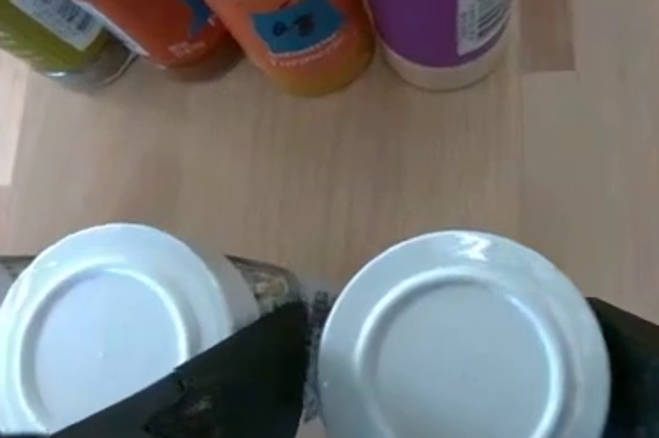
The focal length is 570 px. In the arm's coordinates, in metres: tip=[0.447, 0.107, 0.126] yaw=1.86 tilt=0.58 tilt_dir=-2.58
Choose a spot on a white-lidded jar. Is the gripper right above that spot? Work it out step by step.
White-lidded jar: at (462, 379)
Going straight down, the gripper lands at: (444, 323)
Error right in the picture ≈ 0.005 m
Error up in the picture ≈ -0.009 m
Picture right, in the arm's axes = (cos(yaw), sin(yaw)) = (cos(1.86), sin(1.86)) = (-0.285, 0.958)
Picture up, in the arm's axes = (-sin(yaw), cos(yaw)) = (-0.958, -0.285)
Move = error right × picture right + error up × picture up = 0.005 × (-0.285, 0.958) + (-0.009) × (-0.958, -0.285) = (0.007, 0.007) m
New position = tip + move = (0.447, 0.107) + (0.007, 0.007) = (0.454, 0.114) m
Length of the move = √(0.007² + 0.007²) = 0.010 m
Lined up (within 0.02 m)? 0.010 < 0.02, so yes
